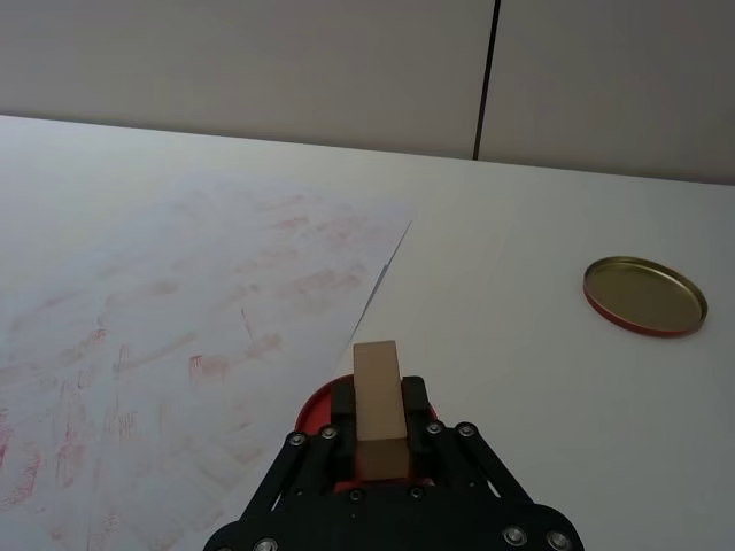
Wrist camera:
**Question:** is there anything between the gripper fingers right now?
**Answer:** yes, there is

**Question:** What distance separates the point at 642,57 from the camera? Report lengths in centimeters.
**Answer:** 33.4

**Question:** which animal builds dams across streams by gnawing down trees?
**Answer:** the beaver

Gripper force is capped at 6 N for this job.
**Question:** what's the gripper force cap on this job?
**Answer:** 6 N

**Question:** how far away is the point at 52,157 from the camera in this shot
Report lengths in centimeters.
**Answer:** 42.6

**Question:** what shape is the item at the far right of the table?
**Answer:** round, like a shallow disc

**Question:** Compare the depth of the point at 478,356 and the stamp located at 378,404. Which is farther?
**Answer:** point at 478,356

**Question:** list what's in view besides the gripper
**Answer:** red-smudged white paper, tan block, gold lid with red rim, round red item, white table

